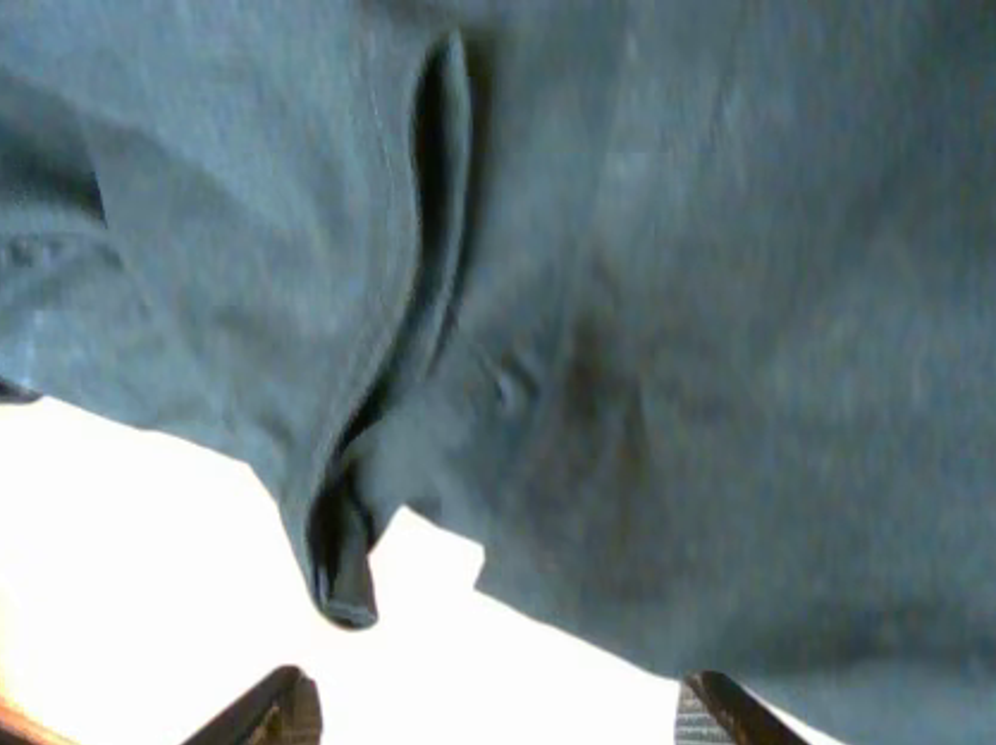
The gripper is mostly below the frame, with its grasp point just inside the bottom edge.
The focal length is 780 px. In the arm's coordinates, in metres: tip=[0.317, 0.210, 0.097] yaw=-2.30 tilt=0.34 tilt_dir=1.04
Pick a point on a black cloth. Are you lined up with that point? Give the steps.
Black cloth: at (744, 294)
Going straight down, the gripper lands at: (618, 435)
Error right in the picture: about 0.019 m
Error up in the picture: about 0.031 m
Picture right, in the arm's axes = (cos(yaw), sin(yaw)) = (cos(-2.30), sin(-2.30)) = (-0.666, -0.746)
Picture up, in the arm's axes = (-sin(yaw), cos(yaw)) = (0.746, -0.666)
Move = error right * picture right + error up * picture up = 0.019 * (-0.666, -0.746) + 0.031 * (0.746, -0.666) = (0.010, -0.035) m
Target = tip + move = (0.317, 0.210) + (0.010, -0.035) = (0.327, 0.175) m
Length of the move = sqrt(0.010^2 + (-0.035)^2) = 0.036 m
Lined up (within 0.02 m)? 0.036 >= 0.02, so no
